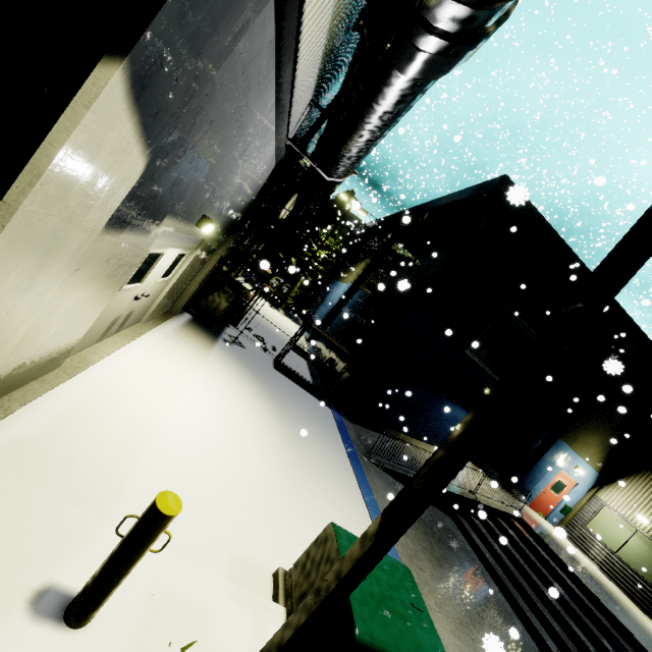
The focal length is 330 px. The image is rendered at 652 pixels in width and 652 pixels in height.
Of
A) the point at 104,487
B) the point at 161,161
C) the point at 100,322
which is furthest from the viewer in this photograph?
the point at 100,322

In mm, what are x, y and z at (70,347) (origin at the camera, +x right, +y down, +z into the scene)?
(-3547, 304, 4531)

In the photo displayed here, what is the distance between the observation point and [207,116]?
336 centimetres

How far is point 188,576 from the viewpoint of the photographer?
3.31 meters

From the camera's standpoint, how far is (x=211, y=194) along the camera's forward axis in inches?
209

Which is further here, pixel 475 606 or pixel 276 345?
pixel 276 345

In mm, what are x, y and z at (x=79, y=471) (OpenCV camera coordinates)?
(-2739, 1616, 3629)

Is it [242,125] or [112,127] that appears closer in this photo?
[112,127]

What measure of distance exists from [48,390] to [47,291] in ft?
8.07

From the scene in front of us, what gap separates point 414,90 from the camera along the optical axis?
370 cm

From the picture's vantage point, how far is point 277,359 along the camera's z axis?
43.2 ft

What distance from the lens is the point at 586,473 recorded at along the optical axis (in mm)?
16266

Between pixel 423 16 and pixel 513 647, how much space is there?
10.7 meters

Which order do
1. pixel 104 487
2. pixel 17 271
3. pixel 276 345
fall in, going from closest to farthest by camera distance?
1. pixel 17 271
2. pixel 104 487
3. pixel 276 345

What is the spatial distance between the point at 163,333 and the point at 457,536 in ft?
35.0

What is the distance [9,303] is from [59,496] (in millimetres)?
2193

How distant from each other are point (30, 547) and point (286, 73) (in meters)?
5.35

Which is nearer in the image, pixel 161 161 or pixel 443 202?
pixel 161 161

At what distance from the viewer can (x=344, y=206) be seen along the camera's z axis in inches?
1148

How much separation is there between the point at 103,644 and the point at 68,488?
5.07ft

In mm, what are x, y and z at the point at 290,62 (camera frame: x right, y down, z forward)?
(-393, -2947, 3648)

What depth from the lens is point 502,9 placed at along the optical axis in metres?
2.53

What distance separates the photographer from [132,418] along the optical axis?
4.90 metres
